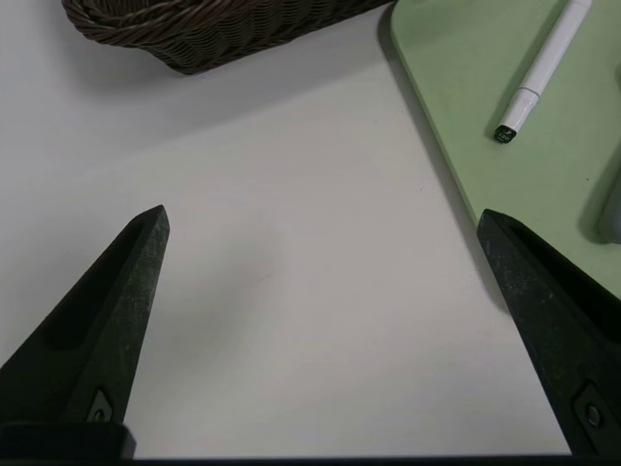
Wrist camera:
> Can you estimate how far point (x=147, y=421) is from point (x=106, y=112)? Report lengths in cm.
Around 23.5 centimeters, point to point.
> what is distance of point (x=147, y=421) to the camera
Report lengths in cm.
27.2 centimeters or so.
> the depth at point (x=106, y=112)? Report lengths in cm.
The depth is 32.6 centimeters.
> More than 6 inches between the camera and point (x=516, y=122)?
yes
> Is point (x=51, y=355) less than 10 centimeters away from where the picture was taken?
yes
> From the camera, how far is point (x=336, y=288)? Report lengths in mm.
Its depth is about 287 millimeters.
